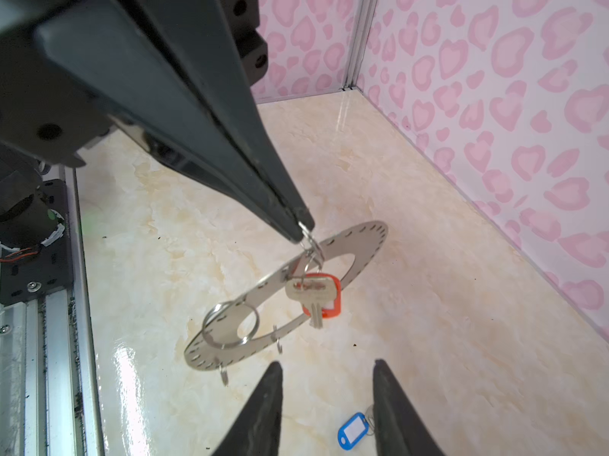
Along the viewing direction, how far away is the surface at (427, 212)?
52.7 centimetres.
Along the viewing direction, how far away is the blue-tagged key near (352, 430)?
30.3 centimetres.
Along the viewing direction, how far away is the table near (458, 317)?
40.3 centimetres.
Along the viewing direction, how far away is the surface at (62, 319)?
35.9 centimetres.
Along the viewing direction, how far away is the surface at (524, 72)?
43.1 centimetres.
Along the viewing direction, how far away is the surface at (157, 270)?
40.5 centimetres.
